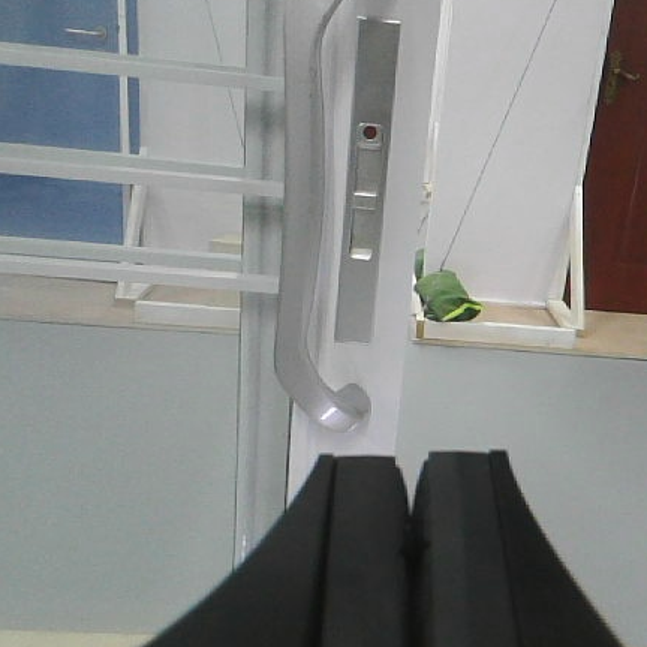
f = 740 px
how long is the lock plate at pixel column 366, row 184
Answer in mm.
I'd put the lock plate at pixel column 366, row 184 at 216 millimeters.
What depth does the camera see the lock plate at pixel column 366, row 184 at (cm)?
That's 49.7 centimeters.
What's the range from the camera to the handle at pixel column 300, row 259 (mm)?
Roughly 474 millimeters from the viewpoint.
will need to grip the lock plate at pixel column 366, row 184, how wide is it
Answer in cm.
Around 2.5 centimeters, I'd say.
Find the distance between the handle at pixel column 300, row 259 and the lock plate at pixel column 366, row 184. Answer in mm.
Roughly 70 millimeters in a straight line.
